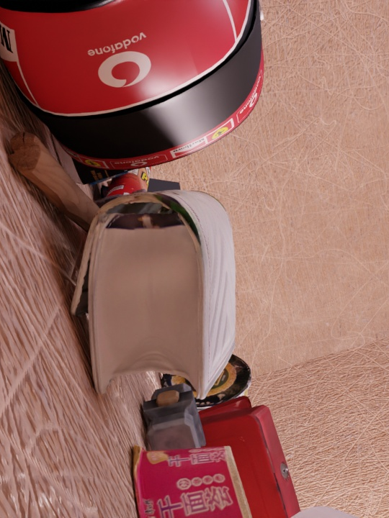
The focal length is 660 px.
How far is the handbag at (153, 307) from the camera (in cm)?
51.3
